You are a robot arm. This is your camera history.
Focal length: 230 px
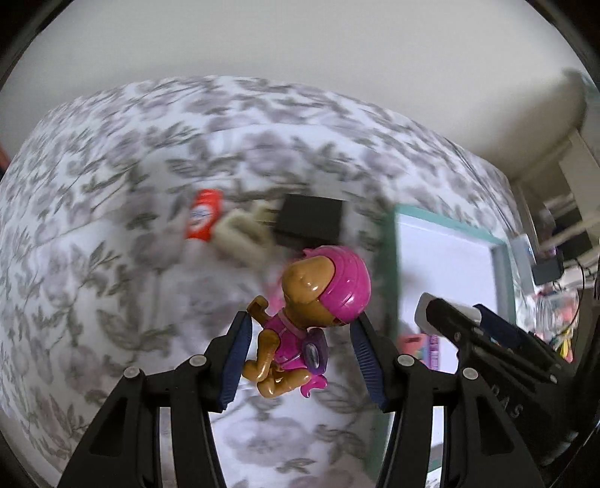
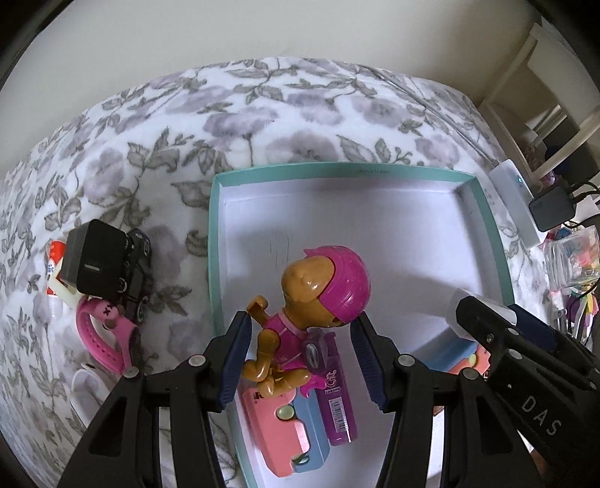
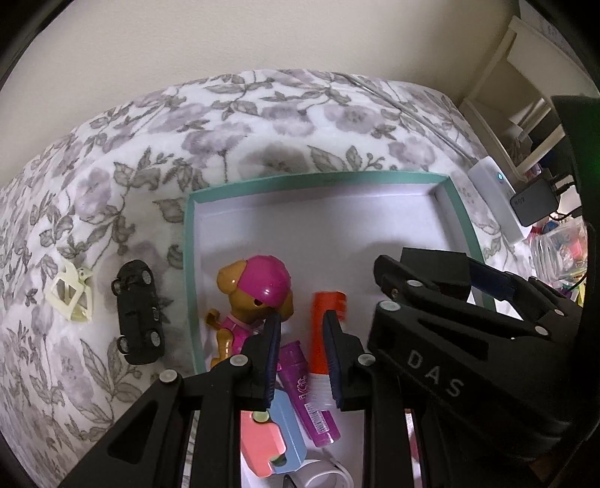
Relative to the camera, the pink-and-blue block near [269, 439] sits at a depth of 0.109m.
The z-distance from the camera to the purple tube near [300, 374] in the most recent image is 0.132m.
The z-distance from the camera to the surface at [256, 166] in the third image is 0.191m.
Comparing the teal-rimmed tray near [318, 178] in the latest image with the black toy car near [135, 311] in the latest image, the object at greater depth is the teal-rimmed tray.
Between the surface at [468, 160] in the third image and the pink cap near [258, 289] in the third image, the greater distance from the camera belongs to the surface at [468, 160] in the third image.
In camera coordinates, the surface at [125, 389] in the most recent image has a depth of 0.124m.
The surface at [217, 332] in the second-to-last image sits 0.115m from the camera.
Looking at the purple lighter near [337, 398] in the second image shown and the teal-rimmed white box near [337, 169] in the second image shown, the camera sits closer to the purple lighter.
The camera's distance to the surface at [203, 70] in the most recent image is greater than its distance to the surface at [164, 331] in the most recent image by 0.088m.
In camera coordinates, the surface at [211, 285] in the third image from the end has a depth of 0.192m.
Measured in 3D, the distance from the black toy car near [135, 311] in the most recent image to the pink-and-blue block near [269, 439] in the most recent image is 0.120m.
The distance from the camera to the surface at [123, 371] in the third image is 0.128m.
